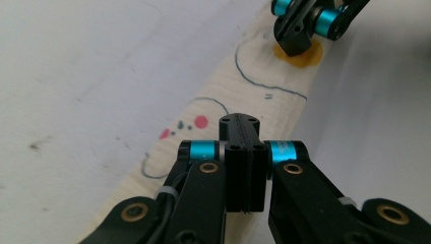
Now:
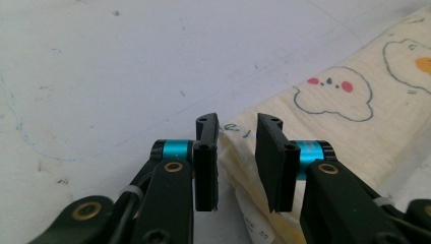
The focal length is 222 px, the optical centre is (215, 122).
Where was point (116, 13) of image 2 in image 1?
out of view
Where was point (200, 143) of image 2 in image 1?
on the gripper
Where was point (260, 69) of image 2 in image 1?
[44, 80]
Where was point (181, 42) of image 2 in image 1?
out of view
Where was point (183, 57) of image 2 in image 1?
out of view
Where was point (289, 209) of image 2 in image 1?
on the gripper
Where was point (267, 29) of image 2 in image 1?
[56, 33]
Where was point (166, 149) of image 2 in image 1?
on the gripper
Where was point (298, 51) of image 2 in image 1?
[90, 44]
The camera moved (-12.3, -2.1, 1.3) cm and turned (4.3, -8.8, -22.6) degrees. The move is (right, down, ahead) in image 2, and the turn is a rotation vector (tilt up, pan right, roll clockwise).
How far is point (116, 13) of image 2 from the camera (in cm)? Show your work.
Same point in image 1: out of view, so can't triangulate
Depth by eye ≈ 18.9 cm
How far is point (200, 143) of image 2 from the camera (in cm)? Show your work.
Same point in image 1: it moves with the camera, so can't triangulate
Depth by eye ≈ 7.5 cm
